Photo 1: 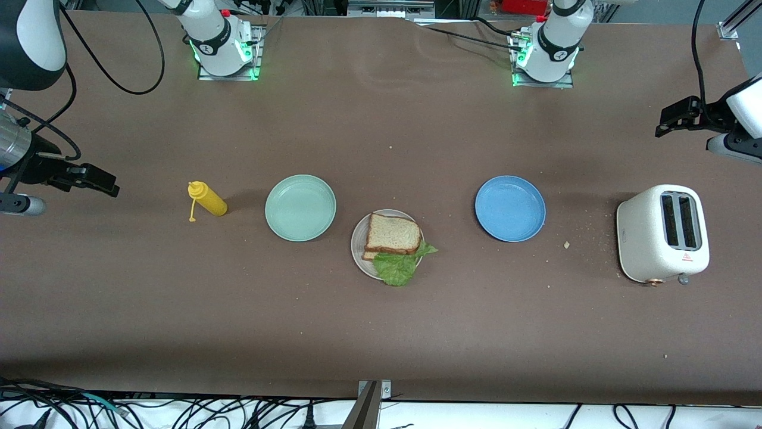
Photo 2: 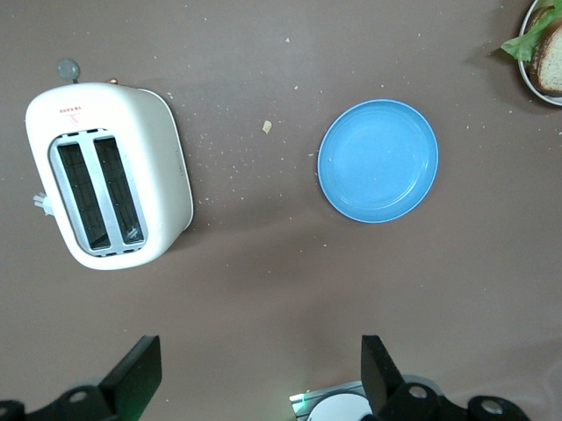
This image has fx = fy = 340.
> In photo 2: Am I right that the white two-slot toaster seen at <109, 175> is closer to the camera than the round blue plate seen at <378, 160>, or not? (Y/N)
Y
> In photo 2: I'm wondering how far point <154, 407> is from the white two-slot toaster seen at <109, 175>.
around 50.5 cm
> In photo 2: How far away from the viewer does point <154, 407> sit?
around 67.1 cm
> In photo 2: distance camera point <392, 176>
around 57.4 cm
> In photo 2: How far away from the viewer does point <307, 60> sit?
around 52.2 cm
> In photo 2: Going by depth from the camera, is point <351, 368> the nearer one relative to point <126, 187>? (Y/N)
N
